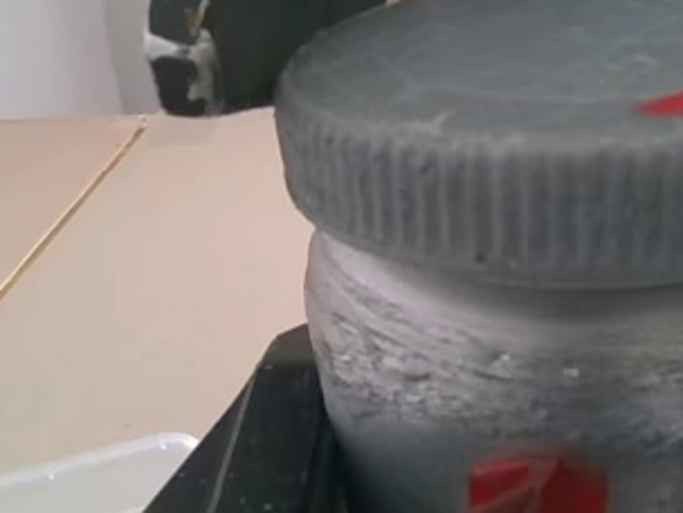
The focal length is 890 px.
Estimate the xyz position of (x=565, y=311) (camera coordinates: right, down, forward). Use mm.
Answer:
(14, 4, 56)

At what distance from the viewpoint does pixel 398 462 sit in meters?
0.066

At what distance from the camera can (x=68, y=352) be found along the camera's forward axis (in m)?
0.410

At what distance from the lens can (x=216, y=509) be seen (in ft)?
0.215

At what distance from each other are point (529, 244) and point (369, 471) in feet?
0.084

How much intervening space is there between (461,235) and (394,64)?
0.66 inches

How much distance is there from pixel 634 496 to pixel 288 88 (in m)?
0.037

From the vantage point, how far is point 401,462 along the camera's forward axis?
0.216 ft

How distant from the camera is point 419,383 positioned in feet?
0.202

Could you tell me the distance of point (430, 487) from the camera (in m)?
0.065

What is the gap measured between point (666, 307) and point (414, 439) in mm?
20

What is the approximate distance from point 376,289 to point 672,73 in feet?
0.084

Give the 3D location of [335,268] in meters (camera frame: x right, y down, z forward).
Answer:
(0.000, 0.001, 0.066)

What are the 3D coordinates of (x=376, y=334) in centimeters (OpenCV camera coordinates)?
(0.3, 0.6, 6.3)

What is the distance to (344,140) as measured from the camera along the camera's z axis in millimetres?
57

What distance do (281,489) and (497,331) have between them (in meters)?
0.021

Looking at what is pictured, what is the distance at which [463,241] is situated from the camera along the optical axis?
54 millimetres

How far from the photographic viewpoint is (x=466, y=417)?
0.198 feet
